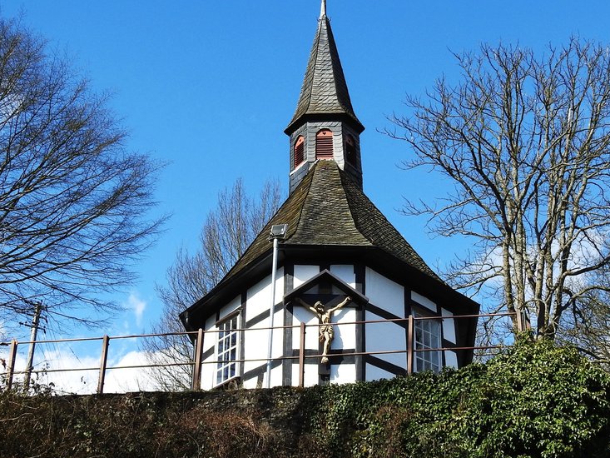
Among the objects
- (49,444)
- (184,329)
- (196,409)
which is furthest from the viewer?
(184,329)

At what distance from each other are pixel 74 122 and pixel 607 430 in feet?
40.4

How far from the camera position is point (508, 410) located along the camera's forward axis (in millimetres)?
13035

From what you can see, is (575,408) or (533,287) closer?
(575,408)

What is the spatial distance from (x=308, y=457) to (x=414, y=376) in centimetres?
206

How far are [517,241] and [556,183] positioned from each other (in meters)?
1.36

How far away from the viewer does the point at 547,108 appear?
1901 cm

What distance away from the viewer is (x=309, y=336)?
1725 centimetres

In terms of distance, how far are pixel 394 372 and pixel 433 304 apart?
2.52m

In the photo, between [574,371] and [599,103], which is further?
[599,103]

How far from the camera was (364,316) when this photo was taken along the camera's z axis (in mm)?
17376

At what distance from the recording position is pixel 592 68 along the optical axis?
18834 mm

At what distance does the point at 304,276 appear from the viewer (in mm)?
17902

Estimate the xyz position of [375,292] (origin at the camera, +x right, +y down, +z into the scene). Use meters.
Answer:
(1.34, 1.21, 17.94)

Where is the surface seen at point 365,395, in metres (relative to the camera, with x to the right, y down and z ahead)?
(0.95, 2.58, 14.62)

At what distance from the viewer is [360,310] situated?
1741cm

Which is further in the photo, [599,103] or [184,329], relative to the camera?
[184,329]

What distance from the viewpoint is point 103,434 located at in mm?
13042

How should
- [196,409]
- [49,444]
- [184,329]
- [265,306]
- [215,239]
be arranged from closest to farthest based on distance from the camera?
[49,444], [196,409], [265,306], [184,329], [215,239]

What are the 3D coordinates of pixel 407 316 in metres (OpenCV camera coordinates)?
(2.02, 1.71, 18.56)

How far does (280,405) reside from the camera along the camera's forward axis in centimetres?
1482

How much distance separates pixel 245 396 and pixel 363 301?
3.42 metres

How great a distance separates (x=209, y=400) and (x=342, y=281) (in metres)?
3.84
